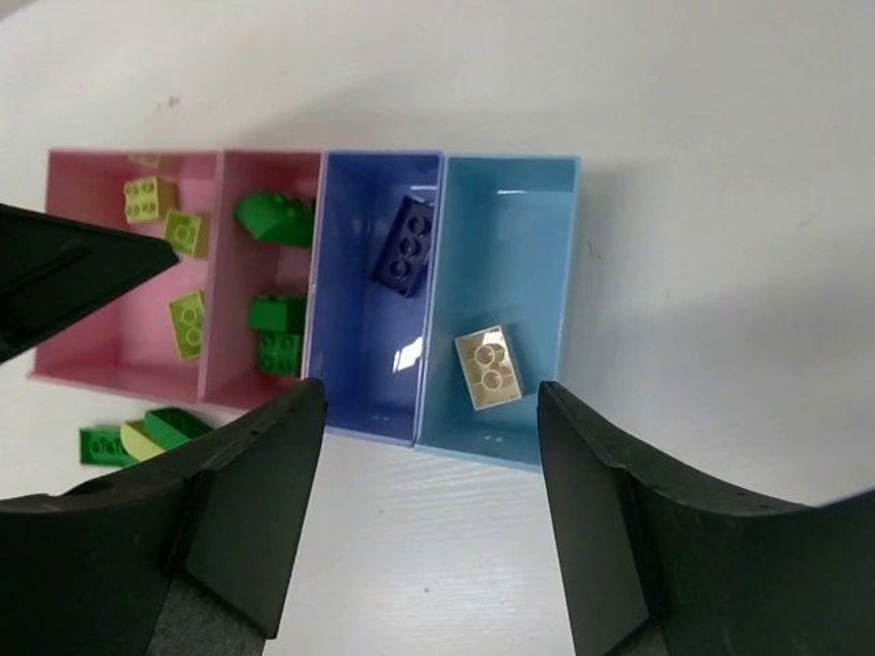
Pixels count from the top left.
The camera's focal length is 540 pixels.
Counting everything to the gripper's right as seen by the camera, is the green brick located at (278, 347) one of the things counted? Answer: no
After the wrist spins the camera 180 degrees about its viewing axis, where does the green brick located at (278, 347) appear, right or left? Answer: right
